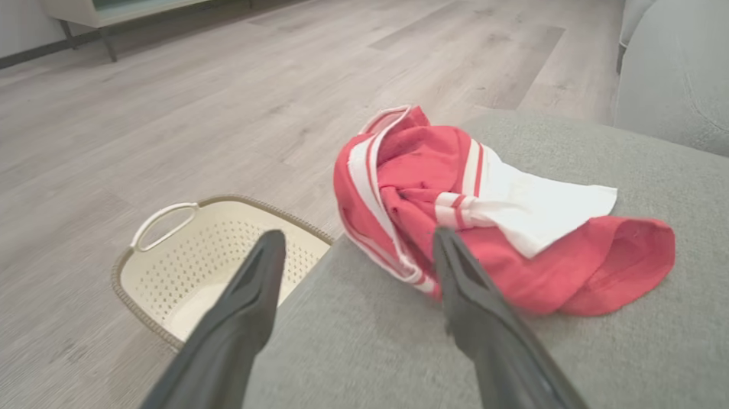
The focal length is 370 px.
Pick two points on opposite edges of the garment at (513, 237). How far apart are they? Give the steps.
Physical span ≈ 19.8 cm
Endpoints: (335, 163), (646, 293)
Apparent span = √((646 − 335)² + (293 − 163)²) = 337 px
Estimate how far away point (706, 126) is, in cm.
47.5
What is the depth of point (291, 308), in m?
0.237
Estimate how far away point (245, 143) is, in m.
1.029
